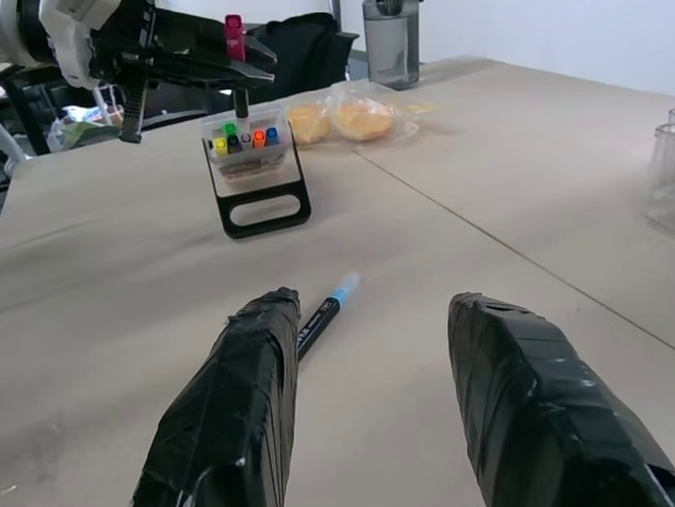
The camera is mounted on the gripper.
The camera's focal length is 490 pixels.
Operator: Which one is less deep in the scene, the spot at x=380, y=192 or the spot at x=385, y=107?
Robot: The spot at x=380, y=192.
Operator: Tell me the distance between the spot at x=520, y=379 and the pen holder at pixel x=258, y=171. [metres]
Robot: 0.360 m.
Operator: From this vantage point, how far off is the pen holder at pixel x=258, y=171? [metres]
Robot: 0.403 m.
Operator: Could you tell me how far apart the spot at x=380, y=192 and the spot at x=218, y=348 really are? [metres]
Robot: 0.385 m.
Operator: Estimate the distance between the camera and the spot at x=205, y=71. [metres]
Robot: 0.314 m.
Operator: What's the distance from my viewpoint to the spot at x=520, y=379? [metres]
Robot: 0.064 m.
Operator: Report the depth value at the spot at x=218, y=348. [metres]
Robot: 0.072 m.
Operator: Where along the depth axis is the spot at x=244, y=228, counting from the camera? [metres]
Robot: 0.398 m.
